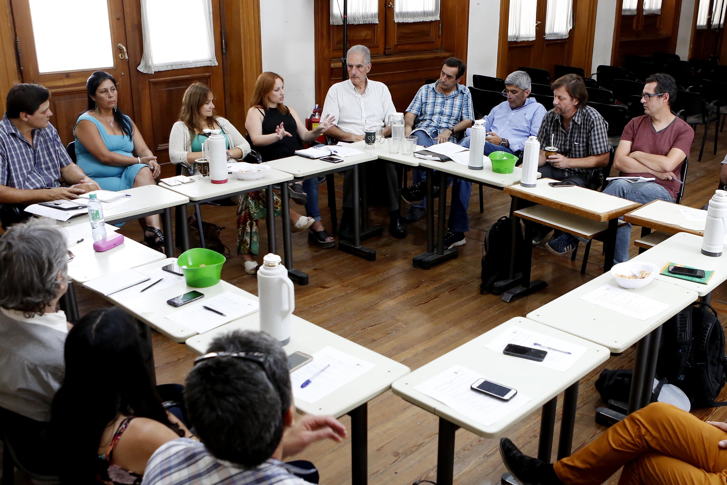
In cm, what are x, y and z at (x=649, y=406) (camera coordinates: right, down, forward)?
(88, 50, 216)

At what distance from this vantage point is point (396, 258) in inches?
190

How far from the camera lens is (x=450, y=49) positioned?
7802mm

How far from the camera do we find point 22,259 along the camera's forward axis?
82.6 inches

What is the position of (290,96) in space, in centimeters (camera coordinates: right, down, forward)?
(-65, -131, 650)

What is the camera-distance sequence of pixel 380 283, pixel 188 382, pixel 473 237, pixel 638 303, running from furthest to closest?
pixel 473 237, pixel 380 283, pixel 638 303, pixel 188 382

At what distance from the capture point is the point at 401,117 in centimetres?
486

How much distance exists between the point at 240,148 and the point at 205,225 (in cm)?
60

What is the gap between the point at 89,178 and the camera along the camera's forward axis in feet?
14.5

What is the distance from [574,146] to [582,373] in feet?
8.85

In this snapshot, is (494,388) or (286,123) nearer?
(494,388)

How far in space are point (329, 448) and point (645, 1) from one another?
32.2 ft

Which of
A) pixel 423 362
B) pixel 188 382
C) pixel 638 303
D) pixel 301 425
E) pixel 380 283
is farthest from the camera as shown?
pixel 380 283

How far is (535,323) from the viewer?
2.48 m

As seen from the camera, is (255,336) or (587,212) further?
(587,212)

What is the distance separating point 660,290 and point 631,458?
820 millimetres

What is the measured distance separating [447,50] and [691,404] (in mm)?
5481

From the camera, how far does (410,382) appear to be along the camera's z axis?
2.12m

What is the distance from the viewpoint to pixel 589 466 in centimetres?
218

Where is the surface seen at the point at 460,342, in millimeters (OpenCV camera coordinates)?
(507, 518, 3723)

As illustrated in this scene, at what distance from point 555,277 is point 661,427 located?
246 centimetres

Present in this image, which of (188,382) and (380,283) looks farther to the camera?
(380,283)

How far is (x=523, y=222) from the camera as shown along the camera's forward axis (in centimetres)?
463
